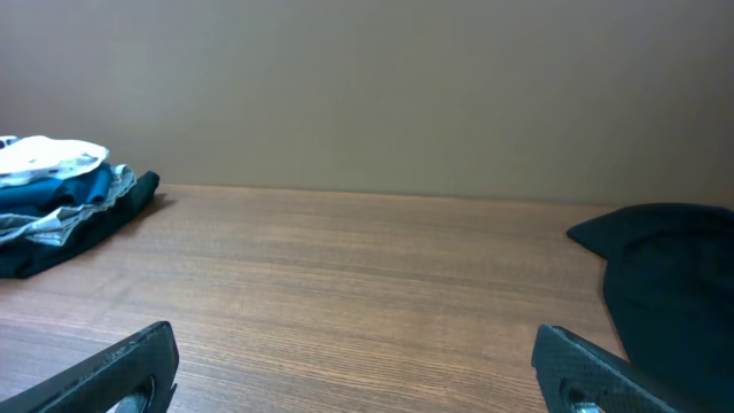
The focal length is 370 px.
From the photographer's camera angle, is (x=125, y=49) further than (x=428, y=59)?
Yes

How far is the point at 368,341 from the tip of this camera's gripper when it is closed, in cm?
26.3

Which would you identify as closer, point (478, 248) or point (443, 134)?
point (478, 248)

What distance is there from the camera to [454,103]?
0.548 meters

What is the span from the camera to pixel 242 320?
372 mm

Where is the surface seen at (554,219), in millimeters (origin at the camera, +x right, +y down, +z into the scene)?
(277, 21, 537)

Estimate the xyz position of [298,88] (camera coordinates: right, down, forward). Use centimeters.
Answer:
(-10.3, -18.4, 58.9)

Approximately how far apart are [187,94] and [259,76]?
5.70 inches

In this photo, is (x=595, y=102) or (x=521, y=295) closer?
(x=521, y=295)

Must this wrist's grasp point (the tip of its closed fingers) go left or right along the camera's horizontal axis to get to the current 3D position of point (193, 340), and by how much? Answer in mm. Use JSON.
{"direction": "left", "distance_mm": 161}

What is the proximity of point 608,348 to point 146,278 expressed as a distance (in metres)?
0.494

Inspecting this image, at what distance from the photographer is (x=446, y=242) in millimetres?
490

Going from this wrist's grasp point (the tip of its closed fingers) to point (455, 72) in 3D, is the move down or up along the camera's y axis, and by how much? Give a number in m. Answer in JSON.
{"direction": "up", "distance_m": 0.223}

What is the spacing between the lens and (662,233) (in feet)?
1.506

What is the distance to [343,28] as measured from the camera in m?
0.531

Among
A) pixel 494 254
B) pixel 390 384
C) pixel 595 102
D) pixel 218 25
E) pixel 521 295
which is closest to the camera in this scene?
pixel 390 384

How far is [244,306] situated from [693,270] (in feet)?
1.576

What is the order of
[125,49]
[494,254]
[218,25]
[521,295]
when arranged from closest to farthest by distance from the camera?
1. [521,295]
2. [494,254]
3. [218,25]
4. [125,49]

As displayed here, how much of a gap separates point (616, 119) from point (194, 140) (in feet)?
2.235

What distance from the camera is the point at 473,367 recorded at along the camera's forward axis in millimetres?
310

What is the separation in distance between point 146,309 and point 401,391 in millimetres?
284

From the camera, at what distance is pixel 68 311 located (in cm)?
39.7

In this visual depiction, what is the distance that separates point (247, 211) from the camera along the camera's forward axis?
604 mm

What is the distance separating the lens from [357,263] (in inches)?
18.00

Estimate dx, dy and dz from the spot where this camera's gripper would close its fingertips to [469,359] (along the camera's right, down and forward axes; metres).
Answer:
(0.091, 0.098, 0.223)

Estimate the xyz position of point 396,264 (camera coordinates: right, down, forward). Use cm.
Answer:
(4.0, 7.2, 45.1)

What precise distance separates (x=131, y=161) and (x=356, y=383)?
670 mm
